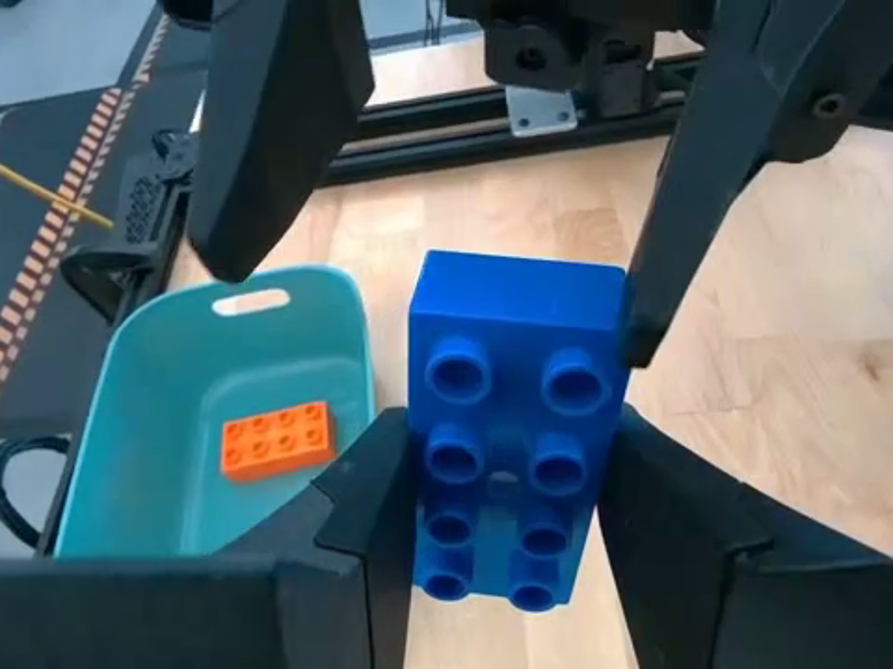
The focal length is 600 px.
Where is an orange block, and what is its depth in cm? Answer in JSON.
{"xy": [279, 443], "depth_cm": 34.3}
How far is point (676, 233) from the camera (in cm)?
7.2
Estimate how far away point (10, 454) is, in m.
1.217
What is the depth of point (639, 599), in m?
0.083
